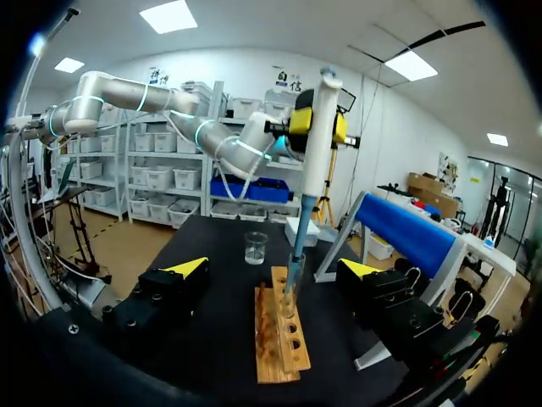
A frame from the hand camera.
Along the viewing direction, how far away is pixel (356, 75)?
2.13 m
What's the camera depth reading for the rack at pixel (279, 335)?
0.21 m
What's the depth of pixel (150, 203) in this frame?
1.82 m
Please tell me the depth of pixel (191, 207) as seen from the camera.
2.04 m
Distance of pixel (274, 94) from camera < 3 m? (yes/no)
yes
